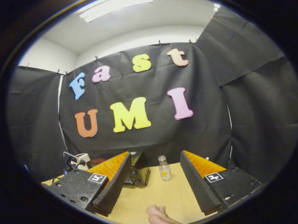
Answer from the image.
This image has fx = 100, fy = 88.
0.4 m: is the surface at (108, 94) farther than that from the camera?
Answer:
Yes
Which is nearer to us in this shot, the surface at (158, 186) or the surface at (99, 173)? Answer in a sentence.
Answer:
Of the surface at (158, 186) and the surface at (99, 173), the lower depth value goes to the surface at (99, 173).
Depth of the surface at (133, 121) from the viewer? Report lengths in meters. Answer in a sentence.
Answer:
The camera is separated from the surface at (133, 121) by 0.871 m.
